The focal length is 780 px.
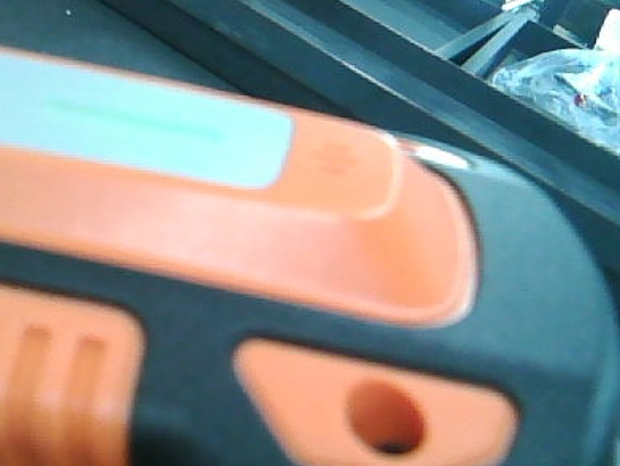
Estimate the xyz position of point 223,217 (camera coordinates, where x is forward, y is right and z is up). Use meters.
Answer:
(0.073, -0.008, 0.001)

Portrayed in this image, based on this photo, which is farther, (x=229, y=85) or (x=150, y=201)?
(x=229, y=85)

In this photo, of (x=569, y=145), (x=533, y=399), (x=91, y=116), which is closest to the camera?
(x=533, y=399)

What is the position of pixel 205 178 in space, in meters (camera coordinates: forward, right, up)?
(0.077, -0.010, 0.005)

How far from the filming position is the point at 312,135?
0.089 metres

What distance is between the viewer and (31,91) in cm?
8.8

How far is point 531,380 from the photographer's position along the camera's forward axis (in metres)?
0.063

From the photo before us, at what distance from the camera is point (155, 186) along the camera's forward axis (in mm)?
74

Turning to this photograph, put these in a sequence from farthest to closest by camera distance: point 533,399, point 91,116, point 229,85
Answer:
point 229,85 → point 91,116 → point 533,399

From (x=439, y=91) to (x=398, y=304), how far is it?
909 millimetres

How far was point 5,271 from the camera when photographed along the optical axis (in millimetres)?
63

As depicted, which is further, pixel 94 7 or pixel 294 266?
pixel 94 7

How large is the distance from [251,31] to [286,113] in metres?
0.664

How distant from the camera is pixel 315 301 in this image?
66 mm

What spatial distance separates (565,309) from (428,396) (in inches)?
0.63

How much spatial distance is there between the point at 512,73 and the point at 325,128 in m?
1.345

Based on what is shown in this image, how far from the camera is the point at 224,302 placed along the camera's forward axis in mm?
63

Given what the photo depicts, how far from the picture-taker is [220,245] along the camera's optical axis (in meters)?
0.069

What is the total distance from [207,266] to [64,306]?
12 mm

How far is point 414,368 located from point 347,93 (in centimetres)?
67.5

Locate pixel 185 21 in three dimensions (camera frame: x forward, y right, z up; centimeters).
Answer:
(75.6, -12.1, 20.6)

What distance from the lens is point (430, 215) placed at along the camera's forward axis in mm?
77

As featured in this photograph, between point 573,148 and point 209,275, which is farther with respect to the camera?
point 573,148
